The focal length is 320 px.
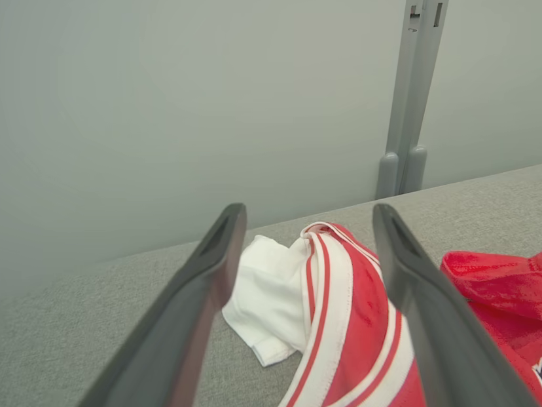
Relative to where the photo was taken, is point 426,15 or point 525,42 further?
point 525,42

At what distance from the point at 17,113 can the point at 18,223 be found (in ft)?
0.672

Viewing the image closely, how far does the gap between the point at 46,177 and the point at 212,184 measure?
0.256 metres

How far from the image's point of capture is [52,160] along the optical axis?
1.645ft

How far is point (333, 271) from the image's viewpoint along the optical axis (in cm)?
21.9

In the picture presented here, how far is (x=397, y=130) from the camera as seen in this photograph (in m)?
0.580

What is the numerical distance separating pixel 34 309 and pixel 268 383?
217mm

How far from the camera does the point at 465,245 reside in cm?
28.3

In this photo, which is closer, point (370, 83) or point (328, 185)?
point (370, 83)

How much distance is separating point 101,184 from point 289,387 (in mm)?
469

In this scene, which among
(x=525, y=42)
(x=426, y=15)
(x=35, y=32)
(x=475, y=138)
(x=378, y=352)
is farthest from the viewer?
(x=475, y=138)

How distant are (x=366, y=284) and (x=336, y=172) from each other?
0.424 m

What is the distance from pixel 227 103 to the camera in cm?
49.4

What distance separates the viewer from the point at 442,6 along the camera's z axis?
459 mm

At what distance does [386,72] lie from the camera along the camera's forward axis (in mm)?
506

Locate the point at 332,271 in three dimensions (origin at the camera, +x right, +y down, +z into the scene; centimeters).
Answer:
(4.2, 4.6, 21.9)

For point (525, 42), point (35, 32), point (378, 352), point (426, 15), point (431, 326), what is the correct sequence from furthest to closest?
point (525, 42)
point (426, 15)
point (35, 32)
point (378, 352)
point (431, 326)

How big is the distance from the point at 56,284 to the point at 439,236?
368mm

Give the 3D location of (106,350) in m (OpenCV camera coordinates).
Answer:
(-0.120, 0.108, 0.241)

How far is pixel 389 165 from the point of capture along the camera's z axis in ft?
2.036

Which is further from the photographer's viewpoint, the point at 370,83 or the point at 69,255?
the point at 69,255

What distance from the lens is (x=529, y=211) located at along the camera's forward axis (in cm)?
31.3

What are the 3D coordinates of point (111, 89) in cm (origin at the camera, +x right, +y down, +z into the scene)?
(-22.1, -15.9, 45.3)
